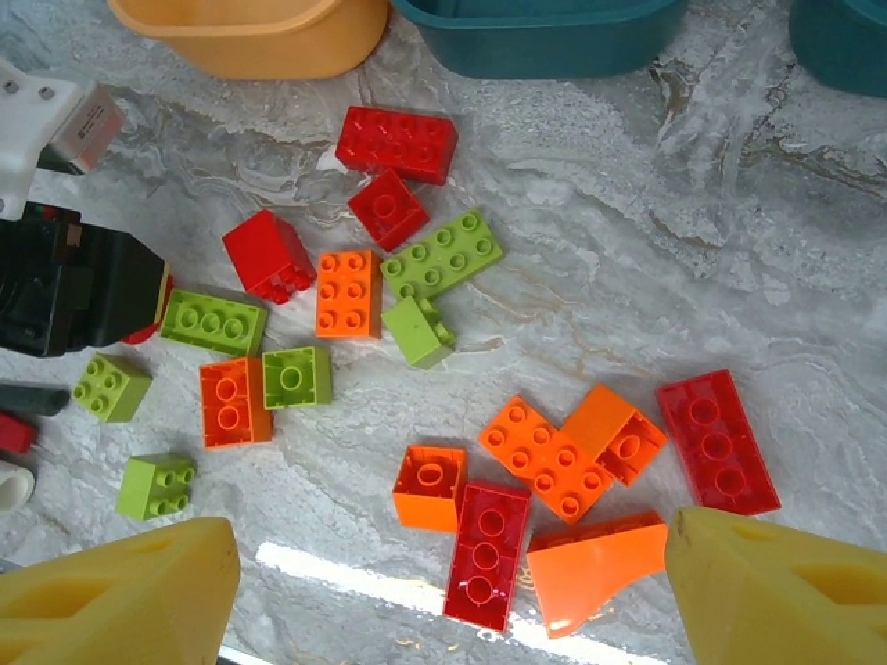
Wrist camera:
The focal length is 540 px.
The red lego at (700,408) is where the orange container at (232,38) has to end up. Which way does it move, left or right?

right

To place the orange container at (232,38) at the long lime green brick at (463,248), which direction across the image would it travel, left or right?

right

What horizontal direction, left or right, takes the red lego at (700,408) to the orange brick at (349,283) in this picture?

left

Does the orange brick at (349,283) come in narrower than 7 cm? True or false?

true

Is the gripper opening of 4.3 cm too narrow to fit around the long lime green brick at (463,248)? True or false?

false

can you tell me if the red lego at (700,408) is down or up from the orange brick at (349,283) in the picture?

down

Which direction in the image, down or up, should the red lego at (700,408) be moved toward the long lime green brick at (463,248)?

up

